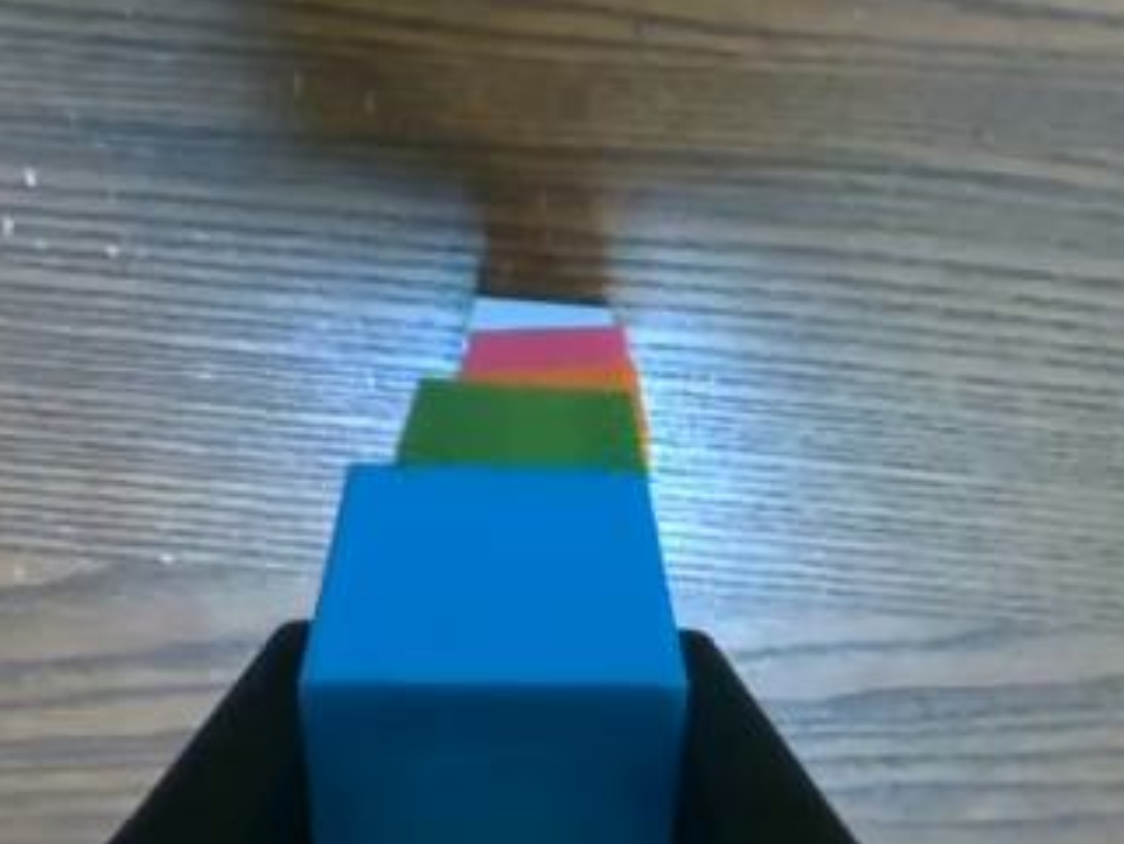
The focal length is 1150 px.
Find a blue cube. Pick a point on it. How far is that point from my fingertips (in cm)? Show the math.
Where the fingertips would meet: pixel (497, 682), depth ≈ 9.8 cm
Blue cube: pixel (495, 663), depth ≈ 7.9 cm
Ahead = object depth - fingertip depth = 7.9 - 9.8 = -1.9 cm
Right of the fingertips ≈ 0.0 cm
Down from the fingertips ≈ -0.7 cm
Distance = sqrt(ahead^2 + right^2 + down^2) = sqrt((-1.9)^2 + 0.0^2 + (-0.7)^2) = 2.0 cm
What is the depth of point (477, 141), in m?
0.206
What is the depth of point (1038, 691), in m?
0.233
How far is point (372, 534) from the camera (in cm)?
9.2
